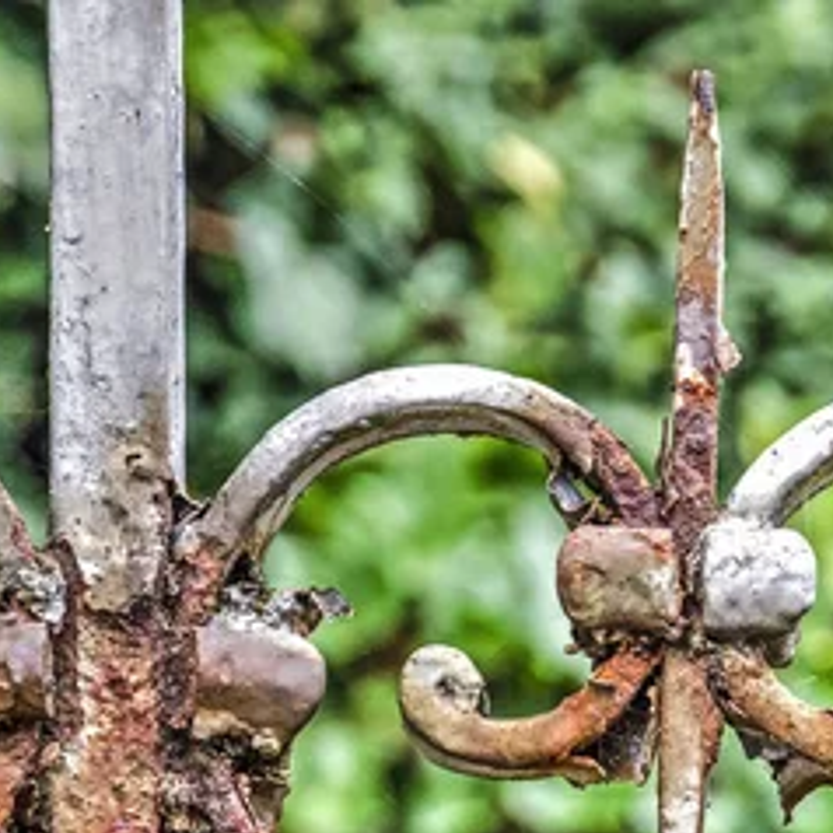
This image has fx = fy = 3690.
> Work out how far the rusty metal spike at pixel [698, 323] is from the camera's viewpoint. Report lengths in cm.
40.5cm
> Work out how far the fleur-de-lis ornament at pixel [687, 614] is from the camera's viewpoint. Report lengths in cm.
40.0cm
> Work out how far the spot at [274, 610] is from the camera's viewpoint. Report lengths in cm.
41.1cm
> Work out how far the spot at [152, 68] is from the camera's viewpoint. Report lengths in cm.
41.2cm
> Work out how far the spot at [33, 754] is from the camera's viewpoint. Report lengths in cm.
40.8cm
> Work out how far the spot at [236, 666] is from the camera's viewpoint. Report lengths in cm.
40.5cm
